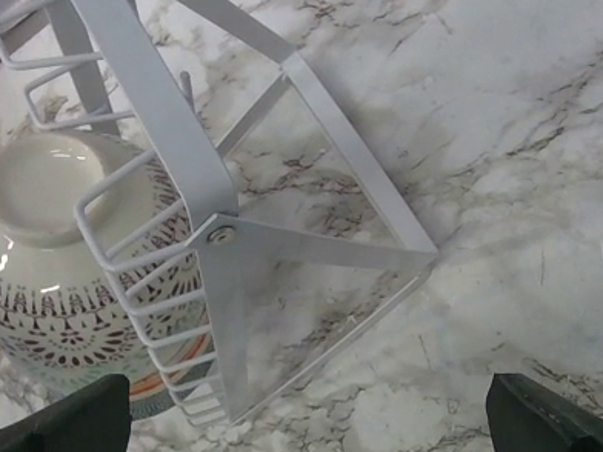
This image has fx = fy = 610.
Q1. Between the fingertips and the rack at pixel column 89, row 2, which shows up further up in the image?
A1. the rack at pixel column 89, row 2

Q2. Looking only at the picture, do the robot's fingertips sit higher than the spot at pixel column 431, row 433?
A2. yes

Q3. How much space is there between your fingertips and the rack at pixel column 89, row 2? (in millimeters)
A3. 124

